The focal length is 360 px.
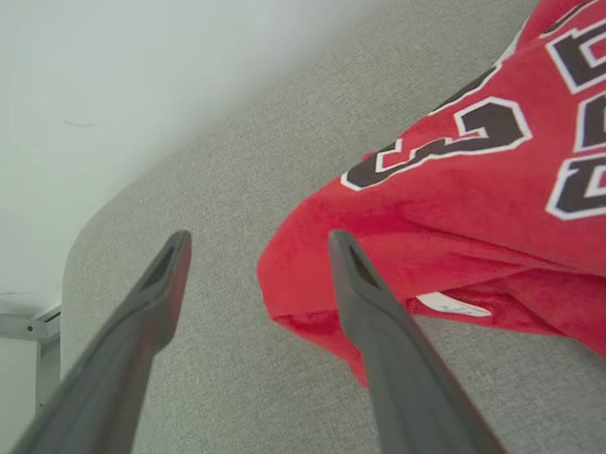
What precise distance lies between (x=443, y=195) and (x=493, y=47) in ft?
0.552

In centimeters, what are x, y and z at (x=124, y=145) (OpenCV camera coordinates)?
(-26.4, -12.1, 48.8)

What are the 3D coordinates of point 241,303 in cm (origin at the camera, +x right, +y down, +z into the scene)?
(-4.4, 5.4, 25.4)

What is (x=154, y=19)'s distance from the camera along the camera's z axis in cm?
36.9

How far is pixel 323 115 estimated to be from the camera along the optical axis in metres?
0.293

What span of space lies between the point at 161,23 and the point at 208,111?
0.456 feet

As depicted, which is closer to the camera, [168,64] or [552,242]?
[552,242]

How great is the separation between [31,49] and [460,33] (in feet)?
1.408

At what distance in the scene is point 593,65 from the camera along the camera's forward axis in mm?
143

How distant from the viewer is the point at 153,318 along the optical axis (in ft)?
0.255

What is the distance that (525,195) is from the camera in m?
0.137

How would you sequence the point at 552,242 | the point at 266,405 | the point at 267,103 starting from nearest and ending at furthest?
1. the point at 552,242
2. the point at 266,405
3. the point at 267,103

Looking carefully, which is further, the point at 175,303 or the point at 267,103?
the point at 267,103

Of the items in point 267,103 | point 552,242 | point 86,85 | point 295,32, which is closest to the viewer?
point 552,242

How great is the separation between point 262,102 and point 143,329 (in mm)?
306

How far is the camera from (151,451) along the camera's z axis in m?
0.246

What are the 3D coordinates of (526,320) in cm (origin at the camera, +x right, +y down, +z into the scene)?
(10.3, 4.3, 17.9)

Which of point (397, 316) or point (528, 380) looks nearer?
point (397, 316)

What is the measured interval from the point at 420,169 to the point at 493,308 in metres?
0.077

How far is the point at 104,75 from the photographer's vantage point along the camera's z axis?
39.7cm

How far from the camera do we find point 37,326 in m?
0.748

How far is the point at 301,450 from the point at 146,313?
0.565 ft

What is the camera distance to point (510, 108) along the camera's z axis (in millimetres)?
160
